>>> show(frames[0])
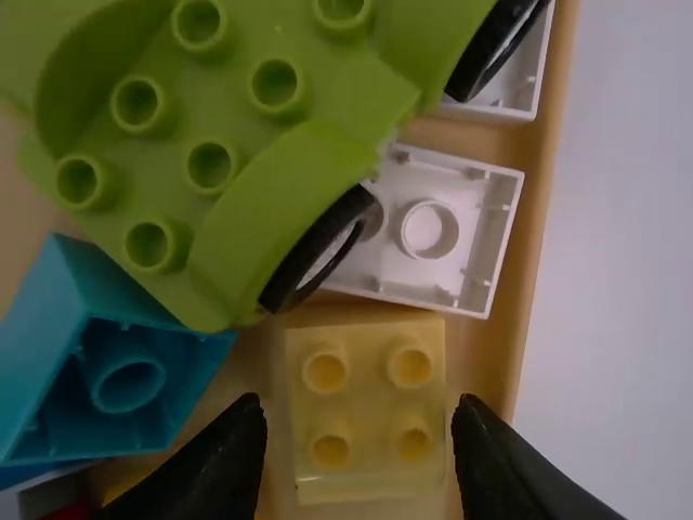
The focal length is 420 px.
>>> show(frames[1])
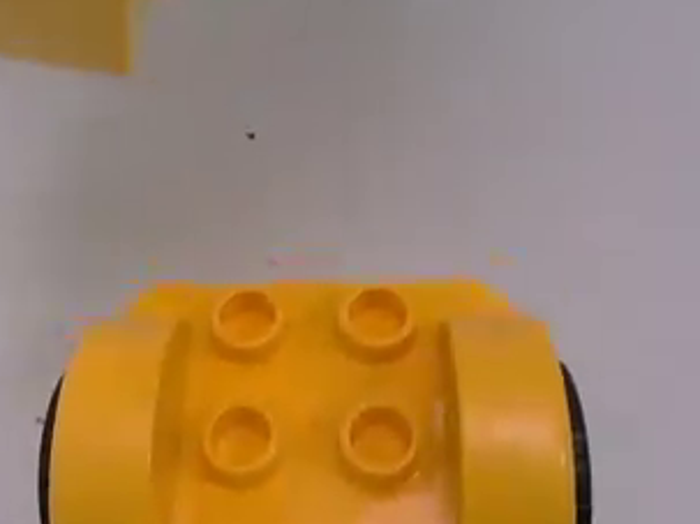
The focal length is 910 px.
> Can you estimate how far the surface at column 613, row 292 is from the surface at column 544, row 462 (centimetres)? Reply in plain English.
Between the surface at column 544, row 462 and the surface at column 613, row 292, the distance is 5.8 centimeters.
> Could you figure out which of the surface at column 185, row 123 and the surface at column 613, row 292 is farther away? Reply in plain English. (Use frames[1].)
Seen from the camera, of the surface at column 185, row 123 and the surface at column 613, row 292 the further one is the surface at column 185, row 123.
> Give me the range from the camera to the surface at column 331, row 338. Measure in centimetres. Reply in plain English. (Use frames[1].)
The distance from the camera to the surface at column 331, row 338 comes out to 11.2 centimeters.
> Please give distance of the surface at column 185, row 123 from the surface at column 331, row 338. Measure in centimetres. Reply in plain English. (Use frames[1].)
distance from the surface at column 185, row 123 to the surface at column 331, row 338 is roughly 6.9 centimeters
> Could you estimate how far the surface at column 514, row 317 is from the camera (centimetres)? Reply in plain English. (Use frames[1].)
The depth of the surface at column 514, row 317 is 11.3 centimeters.
